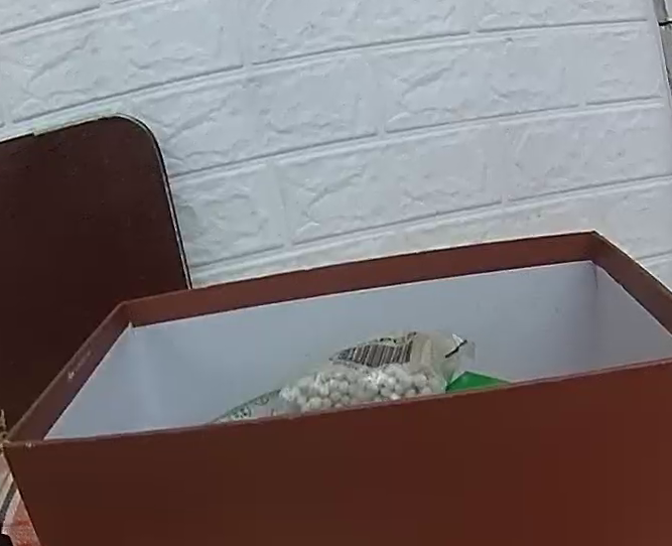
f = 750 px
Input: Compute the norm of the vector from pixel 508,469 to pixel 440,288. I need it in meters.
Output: 0.18 meters
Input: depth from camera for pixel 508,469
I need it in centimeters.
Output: 25 centimeters
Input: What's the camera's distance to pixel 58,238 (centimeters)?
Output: 54 centimeters
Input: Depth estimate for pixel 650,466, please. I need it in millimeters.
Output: 255 millimeters
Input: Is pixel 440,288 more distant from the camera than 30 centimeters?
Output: yes
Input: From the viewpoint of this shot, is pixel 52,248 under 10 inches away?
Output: no
